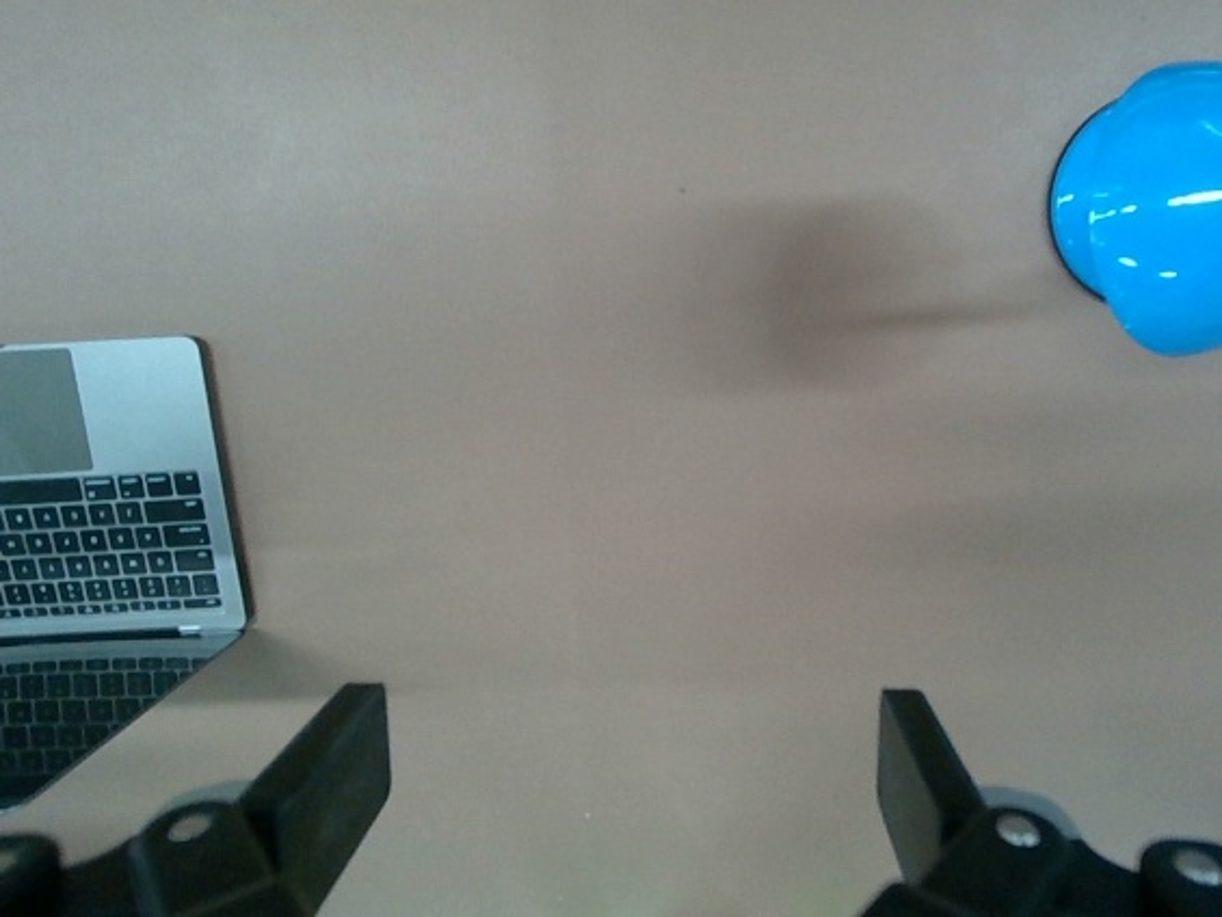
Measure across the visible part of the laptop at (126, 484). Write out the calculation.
Real span ≈ 24.2 cm
Edge pixels: (126, 340), (126, 723)
Apparent span = 723 - 340 = 383 px
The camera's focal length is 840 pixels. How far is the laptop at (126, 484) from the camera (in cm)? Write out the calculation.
Distance from the camera = focal length * real span / apparent span = 840 * 24.2 / 383 = 53.1 cm
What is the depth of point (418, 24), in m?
0.52
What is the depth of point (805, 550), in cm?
59.1
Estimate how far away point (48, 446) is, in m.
0.56
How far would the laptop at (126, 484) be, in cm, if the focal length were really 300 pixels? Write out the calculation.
Distance from the camera = focal length * real span / apparent span = 300 * 24.2 / 383 = 19.0 cm
